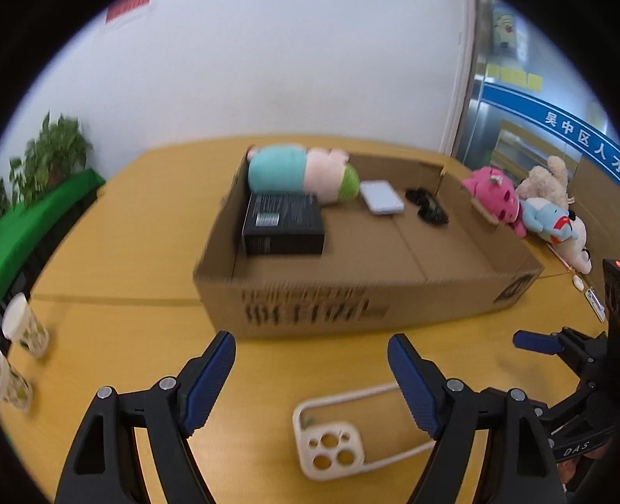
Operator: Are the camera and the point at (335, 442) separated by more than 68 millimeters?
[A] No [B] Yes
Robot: [B] Yes
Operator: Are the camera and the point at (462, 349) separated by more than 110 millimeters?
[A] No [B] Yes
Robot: [B] Yes
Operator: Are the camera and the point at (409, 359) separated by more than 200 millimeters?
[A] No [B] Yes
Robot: [A] No
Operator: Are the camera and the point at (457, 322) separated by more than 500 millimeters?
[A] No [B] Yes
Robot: [A] No
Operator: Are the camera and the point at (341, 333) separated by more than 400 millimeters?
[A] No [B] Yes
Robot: [A] No
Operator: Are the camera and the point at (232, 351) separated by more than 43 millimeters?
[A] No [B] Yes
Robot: [B] Yes
